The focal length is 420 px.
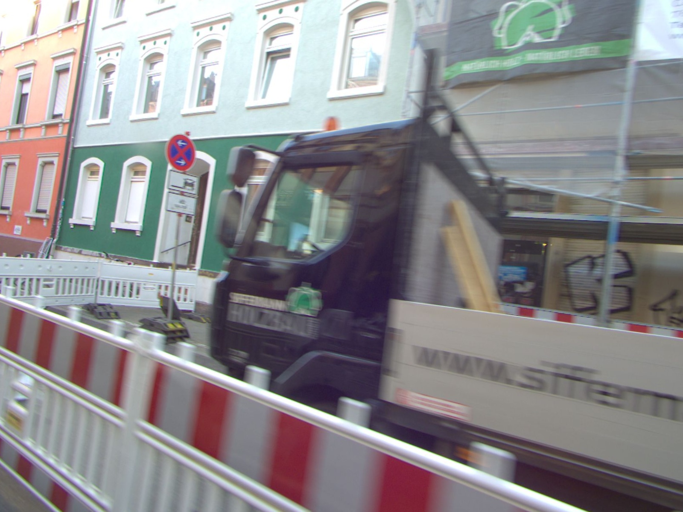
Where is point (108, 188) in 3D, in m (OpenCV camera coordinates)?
(-7.12, -1.99, 12.76)

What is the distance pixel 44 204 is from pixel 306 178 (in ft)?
51.3

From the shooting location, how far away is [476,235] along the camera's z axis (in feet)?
10.5

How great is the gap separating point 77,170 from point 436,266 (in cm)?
1485

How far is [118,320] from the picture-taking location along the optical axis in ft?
27.7

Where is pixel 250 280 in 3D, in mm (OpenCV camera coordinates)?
(-655, 169, 3035)

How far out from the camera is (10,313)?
316 inches

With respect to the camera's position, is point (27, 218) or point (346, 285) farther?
point (27, 218)

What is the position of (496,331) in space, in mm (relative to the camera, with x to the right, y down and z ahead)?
(727, 341, 1981)

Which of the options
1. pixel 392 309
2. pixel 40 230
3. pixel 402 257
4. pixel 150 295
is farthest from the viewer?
pixel 40 230

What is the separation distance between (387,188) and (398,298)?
72 centimetres

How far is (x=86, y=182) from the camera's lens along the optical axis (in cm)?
1368

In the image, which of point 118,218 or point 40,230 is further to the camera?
point 40,230

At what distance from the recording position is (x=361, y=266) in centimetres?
257

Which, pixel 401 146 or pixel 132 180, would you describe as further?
pixel 132 180

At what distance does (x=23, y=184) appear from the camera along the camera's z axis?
1554 cm

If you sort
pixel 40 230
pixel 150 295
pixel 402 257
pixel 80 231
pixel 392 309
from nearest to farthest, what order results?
1. pixel 392 309
2. pixel 402 257
3. pixel 150 295
4. pixel 80 231
5. pixel 40 230

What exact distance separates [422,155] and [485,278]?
0.81 metres

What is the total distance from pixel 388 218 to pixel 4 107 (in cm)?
2113

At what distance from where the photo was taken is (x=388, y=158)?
2613 mm

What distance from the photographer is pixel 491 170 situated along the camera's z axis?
3677 millimetres

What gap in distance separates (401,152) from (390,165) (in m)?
0.11

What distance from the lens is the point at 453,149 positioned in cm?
258
